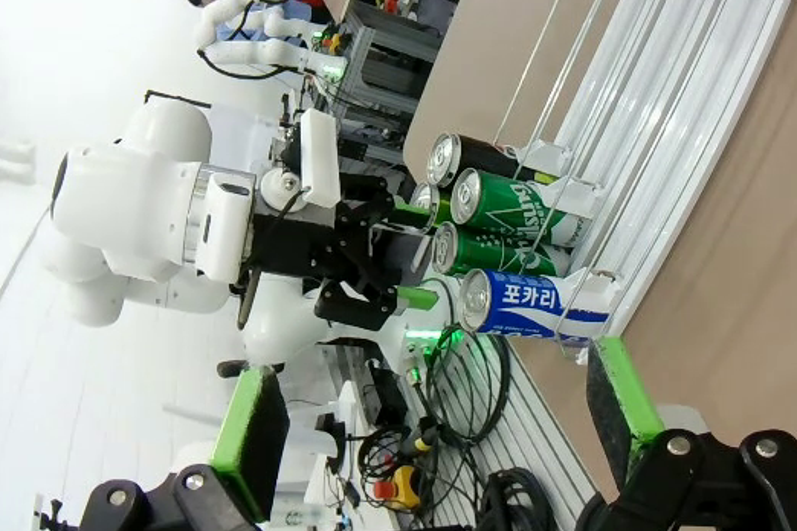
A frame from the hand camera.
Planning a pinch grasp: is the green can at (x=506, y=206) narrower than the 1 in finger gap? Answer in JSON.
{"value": false}

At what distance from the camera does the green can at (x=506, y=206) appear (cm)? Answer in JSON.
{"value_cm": 49.1}

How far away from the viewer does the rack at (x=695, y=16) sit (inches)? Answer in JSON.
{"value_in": 18.3}

